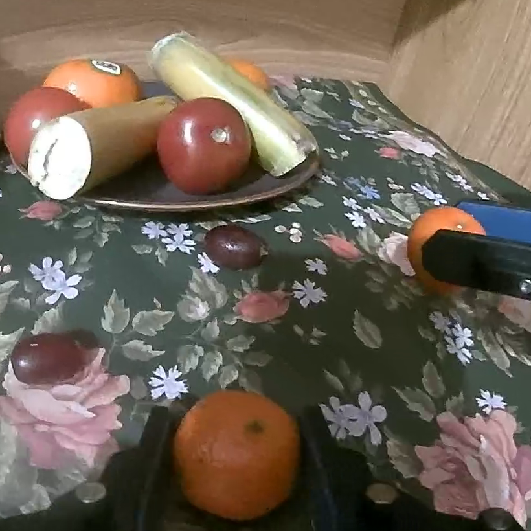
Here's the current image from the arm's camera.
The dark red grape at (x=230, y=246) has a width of 0.027 m.
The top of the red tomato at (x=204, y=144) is 0.055 m above the tabletop.
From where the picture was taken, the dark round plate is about 0.195 m away.
